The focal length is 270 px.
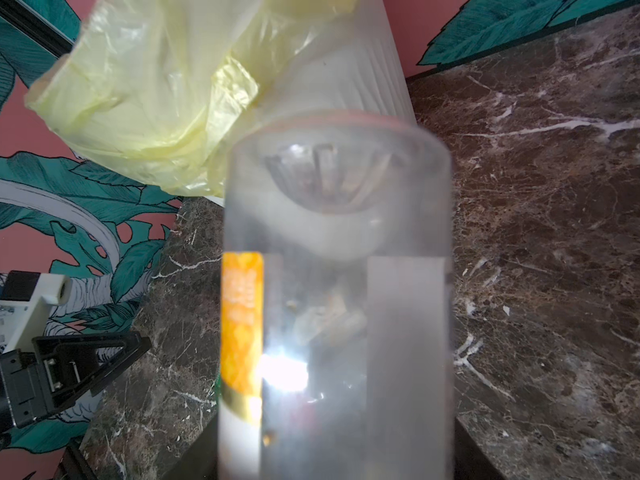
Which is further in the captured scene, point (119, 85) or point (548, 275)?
point (548, 275)

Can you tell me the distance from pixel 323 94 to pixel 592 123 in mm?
283

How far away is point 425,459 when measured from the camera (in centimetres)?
5.9

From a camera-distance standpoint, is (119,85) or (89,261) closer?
(119,85)

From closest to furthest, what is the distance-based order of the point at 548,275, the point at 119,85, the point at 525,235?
the point at 119,85 → the point at 548,275 → the point at 525,235

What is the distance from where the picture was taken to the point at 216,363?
43.5 cm

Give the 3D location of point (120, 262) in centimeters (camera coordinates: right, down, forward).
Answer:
(-48.9, 5.2, 68.3)

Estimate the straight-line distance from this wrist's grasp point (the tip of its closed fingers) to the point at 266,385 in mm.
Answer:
58

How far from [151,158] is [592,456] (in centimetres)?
35.8

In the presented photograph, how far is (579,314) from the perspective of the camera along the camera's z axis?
212mm

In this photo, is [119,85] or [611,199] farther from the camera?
[611,199]

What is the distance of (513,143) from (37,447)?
3.251ft

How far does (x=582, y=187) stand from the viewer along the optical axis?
0.244 m

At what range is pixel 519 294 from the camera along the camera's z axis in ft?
0.788

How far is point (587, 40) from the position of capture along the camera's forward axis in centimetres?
29.4

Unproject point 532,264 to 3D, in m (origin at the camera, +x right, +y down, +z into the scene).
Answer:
(0.201, 0.021, 0.244)

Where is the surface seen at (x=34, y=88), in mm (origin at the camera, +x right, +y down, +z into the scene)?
(-196, -98, 198)

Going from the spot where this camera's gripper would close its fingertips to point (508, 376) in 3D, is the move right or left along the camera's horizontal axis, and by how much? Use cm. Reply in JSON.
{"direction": "right", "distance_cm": 16.1}

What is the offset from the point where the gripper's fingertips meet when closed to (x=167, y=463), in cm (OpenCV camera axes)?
(-23.7, 26.8, 32.1)

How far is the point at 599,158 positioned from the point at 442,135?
16.1 cm

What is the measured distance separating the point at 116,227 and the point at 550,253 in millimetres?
833

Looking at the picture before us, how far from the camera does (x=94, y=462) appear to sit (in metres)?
0.522

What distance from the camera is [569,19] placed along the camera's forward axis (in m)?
0.336

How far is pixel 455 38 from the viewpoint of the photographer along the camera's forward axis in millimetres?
395

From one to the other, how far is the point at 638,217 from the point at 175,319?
67.3 centimetres

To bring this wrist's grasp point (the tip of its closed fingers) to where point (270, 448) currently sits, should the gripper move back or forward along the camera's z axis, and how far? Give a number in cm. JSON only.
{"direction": "back", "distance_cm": 4.9}

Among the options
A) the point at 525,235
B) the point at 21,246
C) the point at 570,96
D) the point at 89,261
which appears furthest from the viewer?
the point at 89,261
